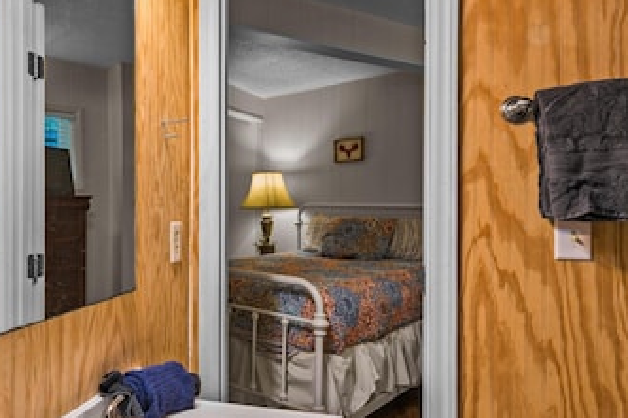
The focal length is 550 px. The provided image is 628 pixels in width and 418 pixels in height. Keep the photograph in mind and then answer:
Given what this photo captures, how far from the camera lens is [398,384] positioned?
2963 mm

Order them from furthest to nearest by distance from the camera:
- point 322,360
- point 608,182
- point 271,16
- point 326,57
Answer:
point 326,57
point 271,16
point 322,360
point 608,182

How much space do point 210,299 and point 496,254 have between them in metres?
0.72

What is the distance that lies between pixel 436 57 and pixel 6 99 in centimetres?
99

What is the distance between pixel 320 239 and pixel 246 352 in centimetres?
139

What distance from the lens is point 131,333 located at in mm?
1182

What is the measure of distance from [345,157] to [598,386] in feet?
8.90

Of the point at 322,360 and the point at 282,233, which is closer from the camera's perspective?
the point at 322,360

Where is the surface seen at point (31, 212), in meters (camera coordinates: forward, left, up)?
(0.84, 0.46, -0.01)

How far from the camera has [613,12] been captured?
53.1 inches

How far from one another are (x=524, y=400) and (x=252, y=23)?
2139mm

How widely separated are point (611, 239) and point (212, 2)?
1119 mm

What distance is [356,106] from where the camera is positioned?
13.1 feet

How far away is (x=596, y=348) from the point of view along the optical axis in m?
1.36

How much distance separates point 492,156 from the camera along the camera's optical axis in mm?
1396

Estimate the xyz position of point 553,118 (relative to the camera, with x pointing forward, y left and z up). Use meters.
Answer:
(1.22, -0.47, 0.18)

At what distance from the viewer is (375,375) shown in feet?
8.73

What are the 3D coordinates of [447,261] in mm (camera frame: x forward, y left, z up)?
(1399, -307, -128)

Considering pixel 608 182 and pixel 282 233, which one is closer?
pixel 608 182

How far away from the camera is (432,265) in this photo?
141 centimetres

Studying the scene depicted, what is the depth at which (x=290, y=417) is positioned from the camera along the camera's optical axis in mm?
1196

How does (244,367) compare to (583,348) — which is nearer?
(583,348)

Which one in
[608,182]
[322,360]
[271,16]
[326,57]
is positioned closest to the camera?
[608,182]
